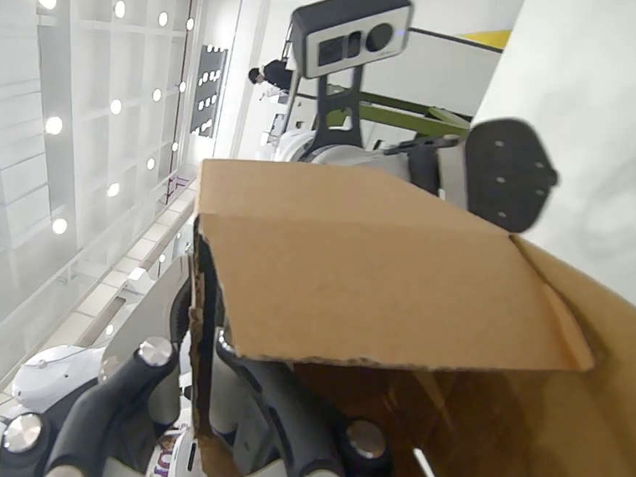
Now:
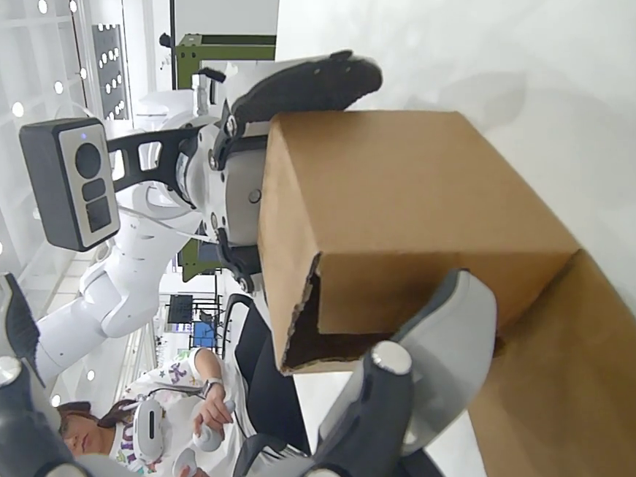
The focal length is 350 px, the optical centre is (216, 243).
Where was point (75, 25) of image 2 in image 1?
[187, 42]
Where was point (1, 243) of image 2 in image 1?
[66, 222]
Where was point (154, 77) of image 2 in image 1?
[247, 105]
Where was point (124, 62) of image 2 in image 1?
[222, 84]
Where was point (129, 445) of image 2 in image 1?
[162, 471]
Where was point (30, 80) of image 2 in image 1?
[133, 83]
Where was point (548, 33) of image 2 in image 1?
out of view
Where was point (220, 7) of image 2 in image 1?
hidden
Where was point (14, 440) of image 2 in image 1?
on the gripper
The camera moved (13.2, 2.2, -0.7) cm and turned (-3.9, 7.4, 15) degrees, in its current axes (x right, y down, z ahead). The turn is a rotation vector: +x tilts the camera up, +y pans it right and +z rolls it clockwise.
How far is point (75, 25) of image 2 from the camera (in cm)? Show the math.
In image 1: (187, 42)
Lens distortion: small
With the camera's turn undone = (187, 42) rotated by (3.9, -7.4, -15) degrees = (80, 24)
Shift in x = 80 − 75 = 5 px, too small to triangulate
Estimated depth ≈ 582.1 cm
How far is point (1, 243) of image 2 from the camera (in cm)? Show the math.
In image 1: (66, 222)
Lens distortion: small
With the camera's turn undone = (66, 222) rotated by (3.9, -7.4, -15) degrees = (5, 245)
Shift in x = 5 − 1 = 4 px, too small to triangulate
Estimated depth ≈ 484.1 cm
